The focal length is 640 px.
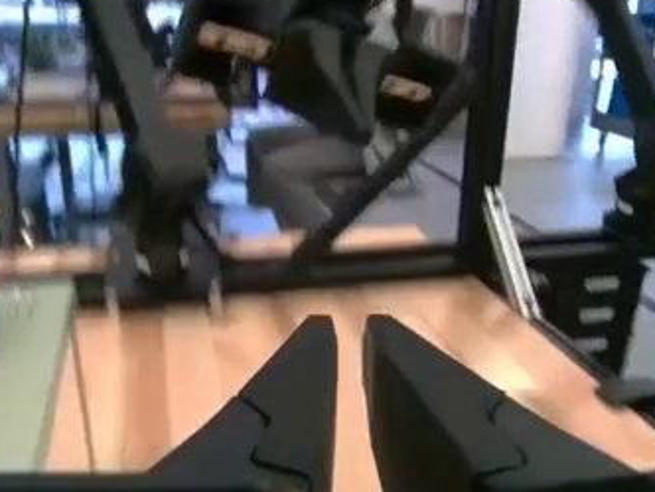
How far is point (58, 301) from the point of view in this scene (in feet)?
1.163

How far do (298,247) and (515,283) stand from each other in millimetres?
246

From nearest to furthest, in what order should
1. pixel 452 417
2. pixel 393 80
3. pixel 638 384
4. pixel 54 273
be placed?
pixel 452 417
pixel 393 80
pixel 638 384
pixel 54 273

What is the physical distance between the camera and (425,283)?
30.61 inches

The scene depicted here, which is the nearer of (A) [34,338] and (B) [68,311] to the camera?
(A) [34,338]

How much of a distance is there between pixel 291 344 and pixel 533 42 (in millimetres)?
4021

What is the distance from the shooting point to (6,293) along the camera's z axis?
360 mm

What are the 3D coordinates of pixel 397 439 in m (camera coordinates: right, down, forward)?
(0.009, 0.025, 0.085)

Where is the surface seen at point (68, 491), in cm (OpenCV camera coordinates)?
(-1.4, 1.3, 3.4)

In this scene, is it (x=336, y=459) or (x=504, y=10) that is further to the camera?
(x=504, y=10)

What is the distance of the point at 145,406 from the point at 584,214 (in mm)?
2978

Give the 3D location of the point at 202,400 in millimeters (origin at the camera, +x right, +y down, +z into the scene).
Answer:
(-108, 132, 547)

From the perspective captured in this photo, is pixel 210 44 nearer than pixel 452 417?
No

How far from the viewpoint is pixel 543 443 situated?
0.065 meters

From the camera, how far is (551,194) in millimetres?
3407

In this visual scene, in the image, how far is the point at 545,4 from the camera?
3.680 meters

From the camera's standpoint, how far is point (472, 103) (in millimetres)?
719

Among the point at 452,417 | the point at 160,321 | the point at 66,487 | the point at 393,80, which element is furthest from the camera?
the point at 160,321

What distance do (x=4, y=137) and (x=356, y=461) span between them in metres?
1.748

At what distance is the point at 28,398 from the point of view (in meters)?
0.267

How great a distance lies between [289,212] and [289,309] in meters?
1.611

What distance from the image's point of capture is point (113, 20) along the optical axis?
0.581m
